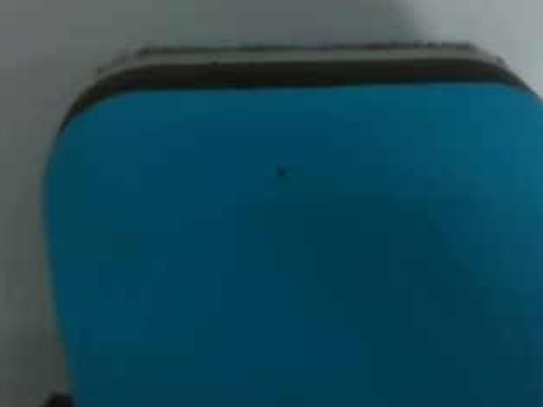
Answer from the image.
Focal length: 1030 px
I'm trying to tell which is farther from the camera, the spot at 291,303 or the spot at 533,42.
the spot at 533,42
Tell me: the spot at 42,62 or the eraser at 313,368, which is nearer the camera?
the eraser at 313,368
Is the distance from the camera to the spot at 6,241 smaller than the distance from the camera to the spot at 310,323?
nope
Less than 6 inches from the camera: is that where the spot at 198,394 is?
yep
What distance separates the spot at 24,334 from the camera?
5.9 inches
